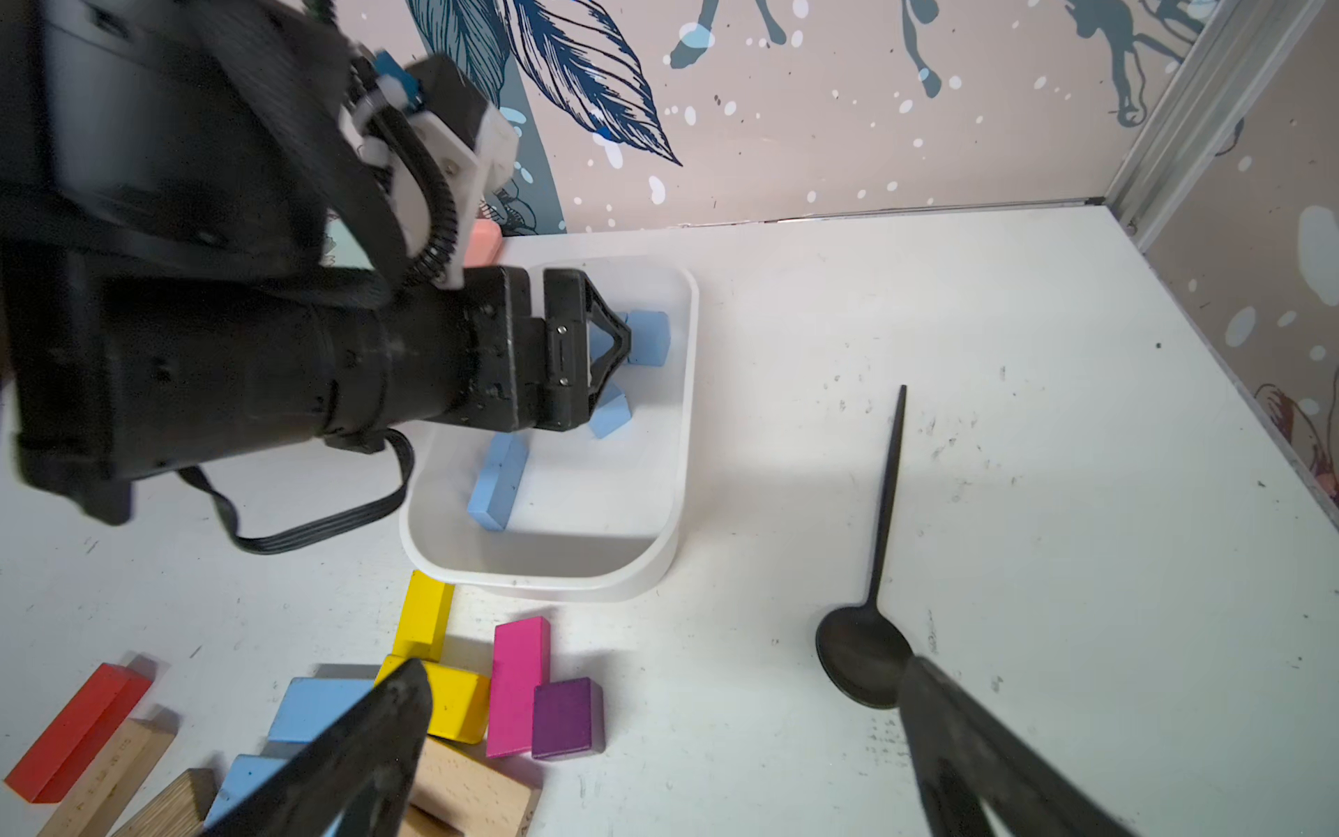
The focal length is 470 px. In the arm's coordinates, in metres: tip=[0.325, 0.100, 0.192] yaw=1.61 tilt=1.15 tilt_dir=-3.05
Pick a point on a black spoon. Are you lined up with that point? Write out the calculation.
Black spoon: pixel (862, 660)
Going straight down, the gripper lands at: (707, 767)
Error right in the picture: about 0.081 m
Error up in the picture: about 0.040 m
Picture right, in the arm's axes = (cos(yaw), sin(yaw)) = (cos(1.61), sin(1.61)) = (-0.039, 0.999)
Picture up, in the arm's axes = (-sin(yaw), cos(yaw)) = (-0.999, -0.039)
Move = error right * picture right + error up * picture up = 0.081 * (-0.039, 0.999) + 0.040 * (-0.999, -0.039) = (-0.043, 0.079) m
New position = tip + move = (0.325, 0.100) + (-0.043, 0.079) = (0.282, 0.179) m
Distance to move = sqrt((-0.043)^2 + 0.079^2) = 0.090 m
Lined up (within 0.02 m)? 0.090 >= 0.02, so no
